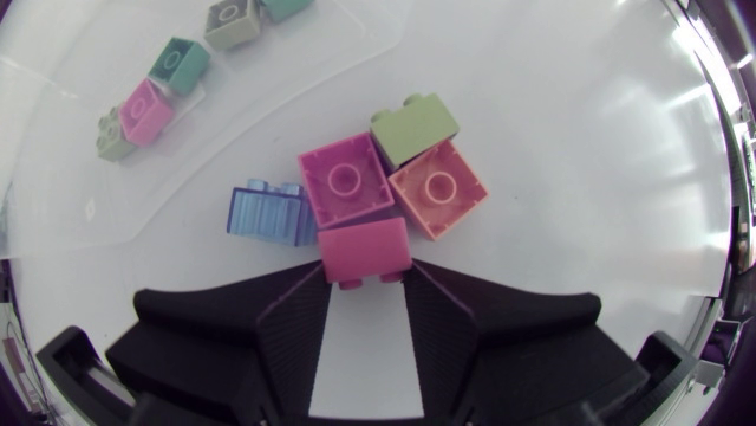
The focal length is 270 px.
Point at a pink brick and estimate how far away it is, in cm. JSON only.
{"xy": [363, 250], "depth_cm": 8.8}
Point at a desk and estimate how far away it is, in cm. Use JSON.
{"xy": [567, 142], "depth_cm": 12.9}
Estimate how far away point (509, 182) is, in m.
0.13
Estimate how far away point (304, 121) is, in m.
0.14
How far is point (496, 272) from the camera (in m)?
0.12
